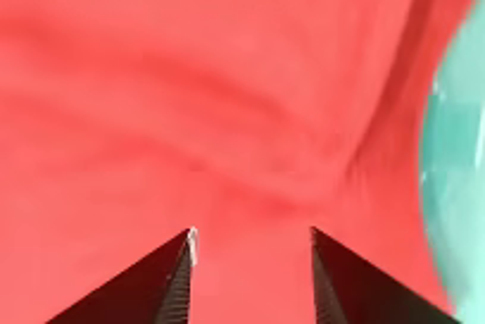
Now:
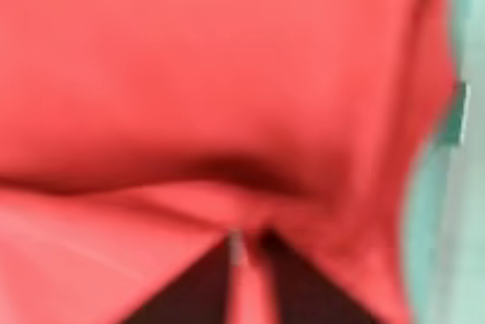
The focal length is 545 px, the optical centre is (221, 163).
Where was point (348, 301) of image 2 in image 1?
on the gripper
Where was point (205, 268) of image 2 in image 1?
on the gripper
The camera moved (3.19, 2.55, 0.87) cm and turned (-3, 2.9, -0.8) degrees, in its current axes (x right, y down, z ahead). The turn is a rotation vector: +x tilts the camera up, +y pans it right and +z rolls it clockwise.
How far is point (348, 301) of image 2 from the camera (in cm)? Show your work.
Same point in image 1: it moves with the camera, so can't triangulate
Estimated depth ~ 11.9 cm
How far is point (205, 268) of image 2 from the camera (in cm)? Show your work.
Same point in image 1: it moves with the camera, so can't triangulate
Estimated depth ~ 13.6 cm
